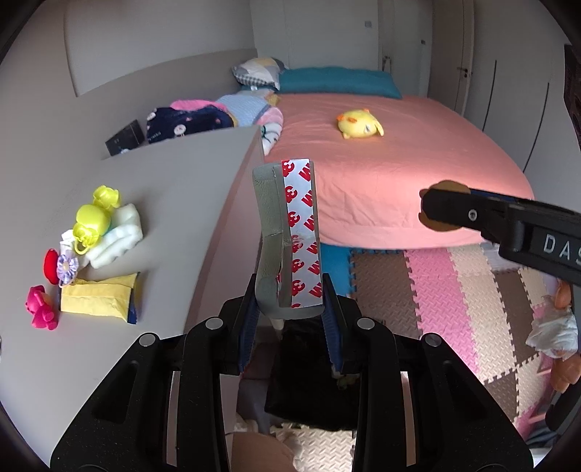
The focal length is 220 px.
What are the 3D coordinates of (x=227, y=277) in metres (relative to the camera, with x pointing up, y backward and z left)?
(-0.053, -0.245, 0.073)

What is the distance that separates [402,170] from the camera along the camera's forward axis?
2.557 feet

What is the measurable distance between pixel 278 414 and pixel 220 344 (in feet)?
1.99

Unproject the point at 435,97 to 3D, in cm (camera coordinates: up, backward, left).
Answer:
(193.2, -228.2, -207.1)

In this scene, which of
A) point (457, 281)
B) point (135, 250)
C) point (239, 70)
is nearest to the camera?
point (135, 250)

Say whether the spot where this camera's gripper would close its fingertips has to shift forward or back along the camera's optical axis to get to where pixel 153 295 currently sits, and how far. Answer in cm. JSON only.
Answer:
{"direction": "forward", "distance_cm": 3.5}

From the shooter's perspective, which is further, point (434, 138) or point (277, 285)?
point (434, 138)

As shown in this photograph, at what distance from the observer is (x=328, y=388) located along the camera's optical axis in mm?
645

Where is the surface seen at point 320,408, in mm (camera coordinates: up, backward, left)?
(-611, -592, -99)

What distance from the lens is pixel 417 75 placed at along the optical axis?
2.95 m

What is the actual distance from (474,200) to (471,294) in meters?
1.16

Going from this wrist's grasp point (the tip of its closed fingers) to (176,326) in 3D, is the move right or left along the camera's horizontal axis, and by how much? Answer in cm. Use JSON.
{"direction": "left", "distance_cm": 8.9}

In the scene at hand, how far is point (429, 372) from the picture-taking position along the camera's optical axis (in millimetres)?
50

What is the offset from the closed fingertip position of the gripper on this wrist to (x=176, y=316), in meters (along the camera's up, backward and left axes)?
(-0.033, -0.022, 0.092)

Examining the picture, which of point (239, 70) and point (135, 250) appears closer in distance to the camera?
point (135, 250)

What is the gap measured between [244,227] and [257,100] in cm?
97.2

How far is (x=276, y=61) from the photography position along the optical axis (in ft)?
5.43

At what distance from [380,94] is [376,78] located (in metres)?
0.18

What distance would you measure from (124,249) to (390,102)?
6.321ft

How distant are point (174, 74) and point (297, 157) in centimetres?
71.4

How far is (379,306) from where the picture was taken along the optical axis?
88.2 centimetres

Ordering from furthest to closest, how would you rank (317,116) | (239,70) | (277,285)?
(239,70), (317,116), (277,285)

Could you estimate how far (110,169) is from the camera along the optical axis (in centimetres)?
38.0

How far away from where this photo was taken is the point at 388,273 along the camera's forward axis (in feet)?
3.25

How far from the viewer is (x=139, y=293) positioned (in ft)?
0.55

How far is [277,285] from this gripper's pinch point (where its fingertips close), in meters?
0.03

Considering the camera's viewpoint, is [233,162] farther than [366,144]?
No
